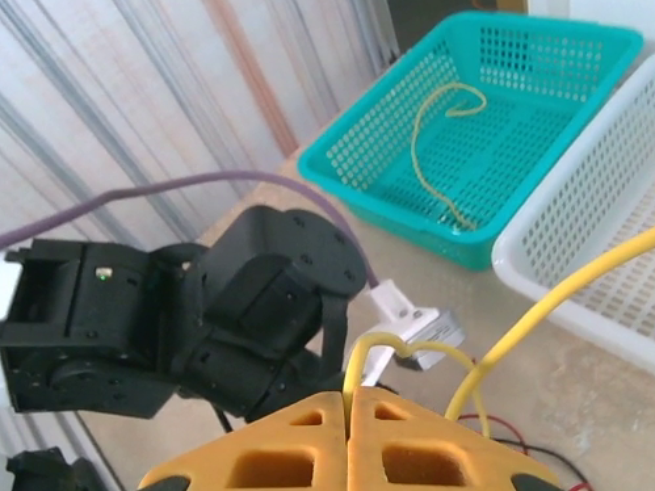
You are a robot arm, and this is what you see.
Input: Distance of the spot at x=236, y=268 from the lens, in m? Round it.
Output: ~0.24 m
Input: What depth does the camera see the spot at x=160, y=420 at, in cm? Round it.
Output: ~57 cm
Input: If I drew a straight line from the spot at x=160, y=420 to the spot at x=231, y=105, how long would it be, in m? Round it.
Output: ~0.45 m
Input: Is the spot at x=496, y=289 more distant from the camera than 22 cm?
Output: yes
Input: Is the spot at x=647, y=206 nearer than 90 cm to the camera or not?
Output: yes
